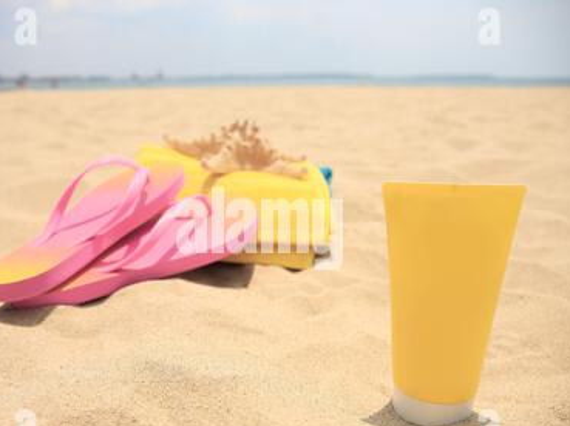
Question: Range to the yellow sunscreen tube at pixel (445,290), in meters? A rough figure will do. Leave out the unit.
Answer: 0.45

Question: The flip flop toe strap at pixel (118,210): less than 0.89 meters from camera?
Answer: yes

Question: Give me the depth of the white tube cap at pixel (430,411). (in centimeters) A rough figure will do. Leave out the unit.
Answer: 47

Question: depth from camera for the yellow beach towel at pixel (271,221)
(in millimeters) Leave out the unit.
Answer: 754

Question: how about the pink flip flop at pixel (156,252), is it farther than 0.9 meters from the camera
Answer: no

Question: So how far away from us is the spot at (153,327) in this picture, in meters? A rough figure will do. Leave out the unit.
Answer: 0.59

